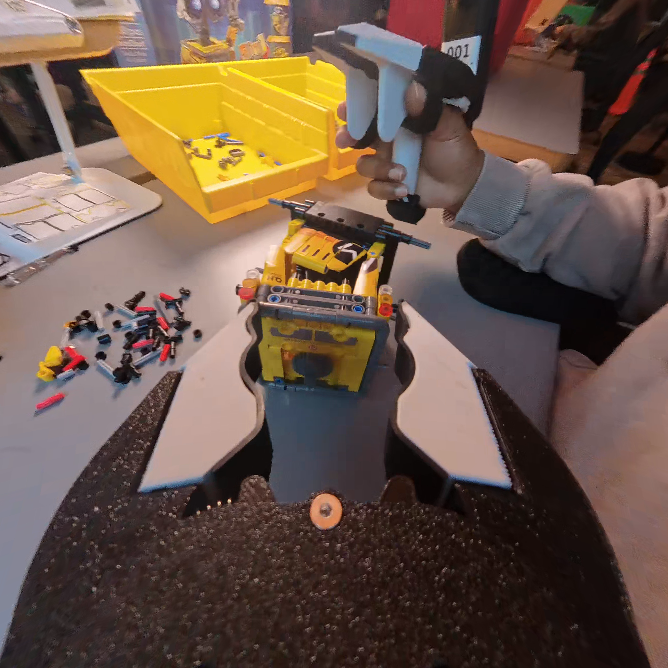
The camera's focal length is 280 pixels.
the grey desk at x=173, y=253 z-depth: 33.0 centimeters
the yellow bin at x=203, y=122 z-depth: 51.9 centimeters
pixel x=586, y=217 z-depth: 27.8 centimeters
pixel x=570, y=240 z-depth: 28.9 centimeters
